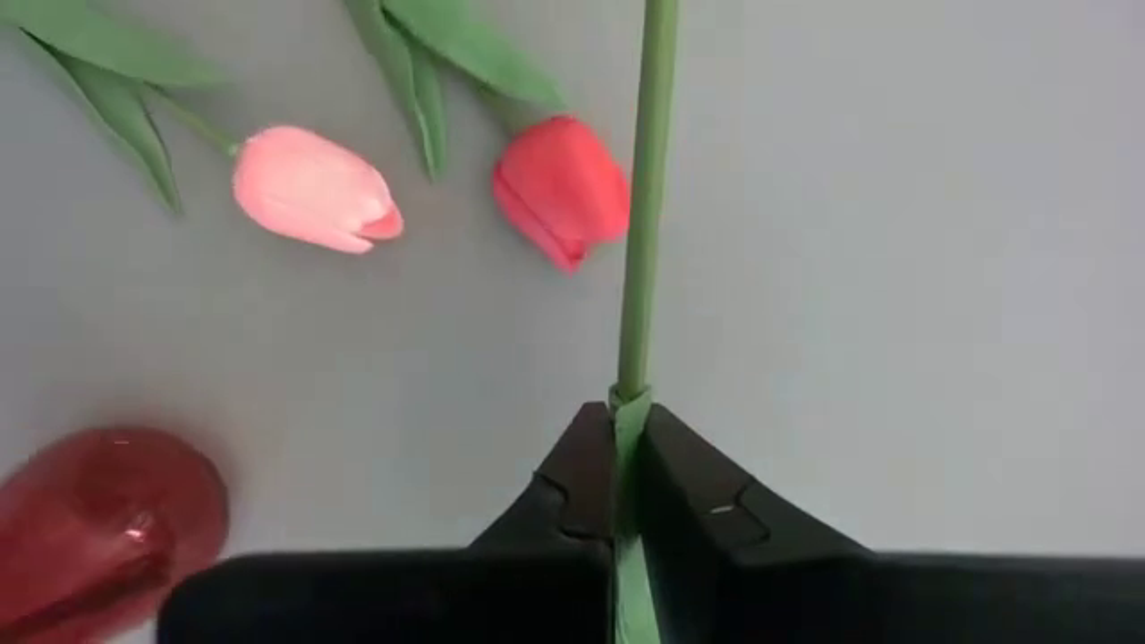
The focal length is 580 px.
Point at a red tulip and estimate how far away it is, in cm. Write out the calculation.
Location: (559, 176)
Edges: (520, 133), (599, 242)
Span in the image = √((599 − 520)² + (242 − 133)²) = 135 px
Physical span ≈ 4.2 cm
Depth = focal length × physical span ÷ span in the image = 580 × 4.2 ÷ 135 = 18.0 cm
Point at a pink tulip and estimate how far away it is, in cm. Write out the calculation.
Location: (312, 194)
Edges: (304, 240), (335, 145)
Span in the image = √((335 − 304)² + (240 − 145)²) = 100 px
Physical span ≈ 3.0 cm
Depth = focal length × physical span ÷ span in the image = 580 × 3.0 ÷ 100 = 17.4 cm
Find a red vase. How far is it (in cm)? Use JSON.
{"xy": [113, 501], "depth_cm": 18.1}
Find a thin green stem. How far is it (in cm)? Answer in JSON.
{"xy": [212, 135], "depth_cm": 18.0}
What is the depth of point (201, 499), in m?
0.200
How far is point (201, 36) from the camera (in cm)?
17.6
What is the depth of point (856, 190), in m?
0.215
